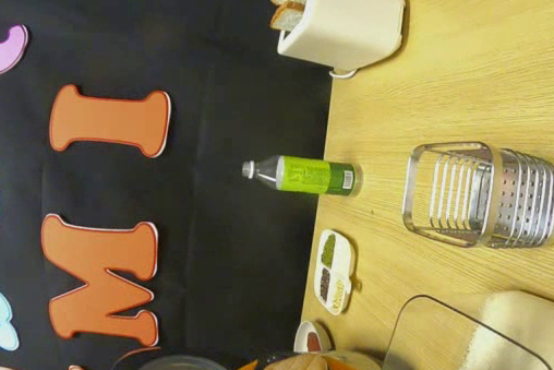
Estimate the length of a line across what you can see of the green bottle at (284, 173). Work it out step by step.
Real span ≈ 19.8 cm
Endpoints: (242, 168), (357, 182)
Span in the image = √((357 - 242)² + (182 - 168)²) = 116 px
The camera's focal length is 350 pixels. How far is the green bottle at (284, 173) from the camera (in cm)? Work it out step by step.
Distance = focal length · real span / span in the image = 350 · 19.8 / 116 = 59.7 cm
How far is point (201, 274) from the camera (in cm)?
82.1
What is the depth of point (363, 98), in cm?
60.8
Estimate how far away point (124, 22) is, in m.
0.656
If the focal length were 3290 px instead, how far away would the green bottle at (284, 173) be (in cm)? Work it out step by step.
Distance = focal length · real span / span in the image = 3290 · 19.8 / 116 = 561.6 cm
